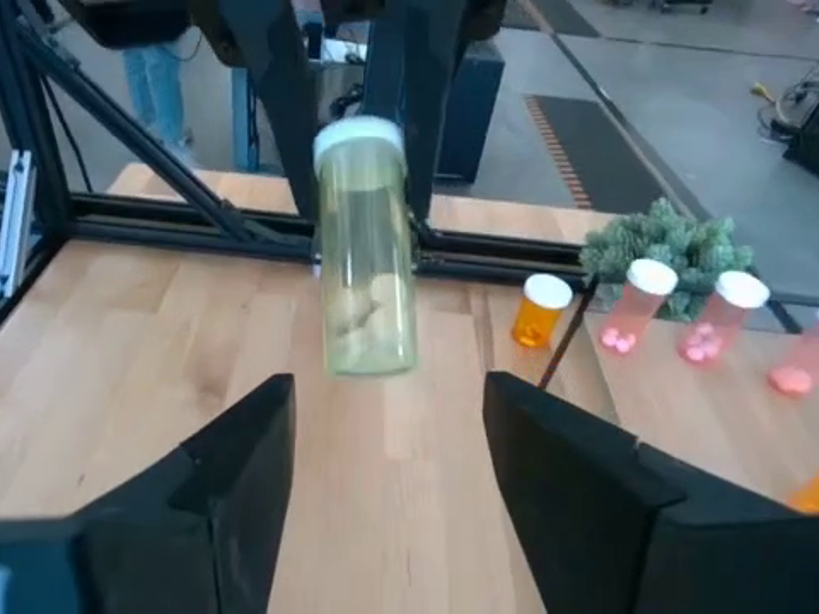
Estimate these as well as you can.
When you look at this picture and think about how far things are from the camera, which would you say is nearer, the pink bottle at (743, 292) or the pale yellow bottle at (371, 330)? pale yellow bottle
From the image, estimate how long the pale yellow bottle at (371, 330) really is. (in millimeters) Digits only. 66
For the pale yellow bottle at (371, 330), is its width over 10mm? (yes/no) Yes.
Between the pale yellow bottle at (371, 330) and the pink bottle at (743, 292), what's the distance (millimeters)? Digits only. 304
